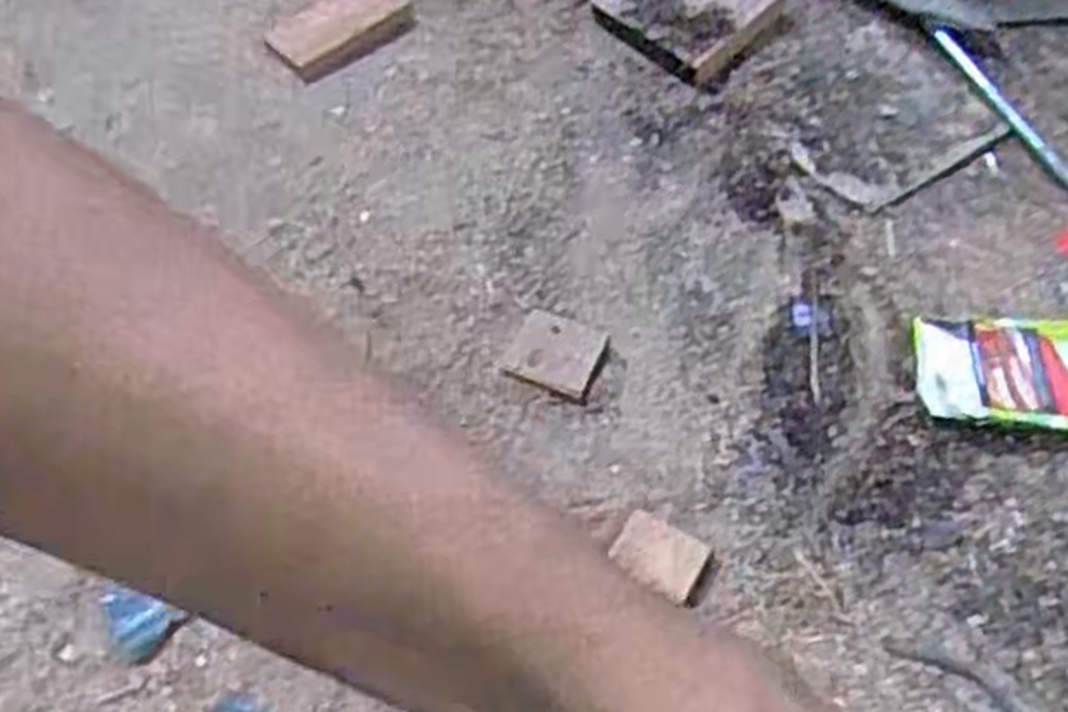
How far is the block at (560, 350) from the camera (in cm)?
52.7
